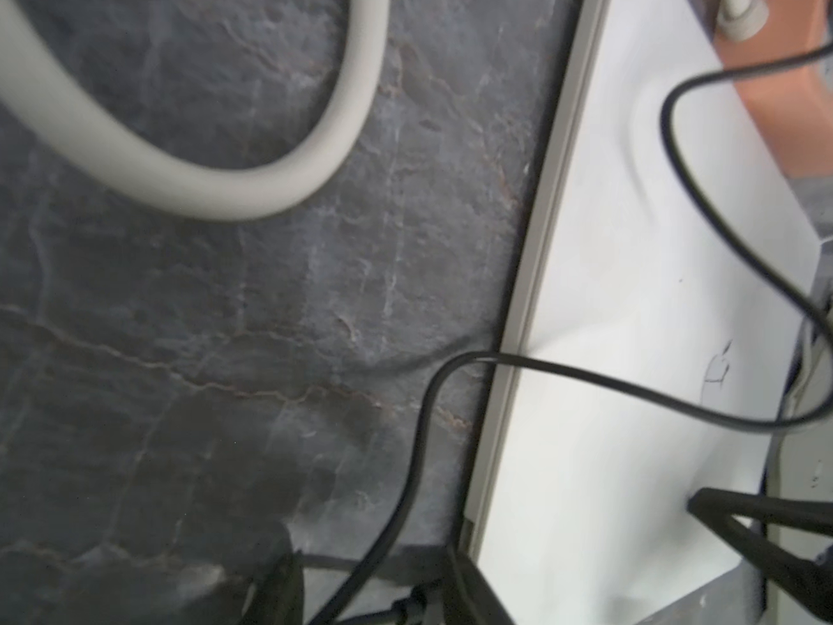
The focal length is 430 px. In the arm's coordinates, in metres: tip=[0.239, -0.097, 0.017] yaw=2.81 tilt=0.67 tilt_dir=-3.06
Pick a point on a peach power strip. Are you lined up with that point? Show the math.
Peach power strip: pixel (816, 117)
Where the gripper would land if it went straight down: (366, 565)
Offset right in the image ≈ 0.219 m
Offset up in the image ≈ 0.113 m
Image right, in the arm's axes = (cos(yaw), sin(yaw)) = (cos(2.81), sin(2.81)) = (-0.946, 0.326)
Image up, in the arm's axes = (-sin(yaw), cos(yaw)) = (-0.326, -0.946)
Move = offset right × image right + offset up × image up = 0.219 × (-0.946, 0.326) + 0.113 × (-0.326, -0.946) = (-0.244, -0.036) m
New position = tip + move = (0.239, -0.097) + (-0.244, -0.036) = (-0.005, -0.133) m
Distance to move = √((-0.244)² + (-0.036)²) = 0.247 m
Lined up (within 0.02 m)? 0.247 ≥ 0.02, so no
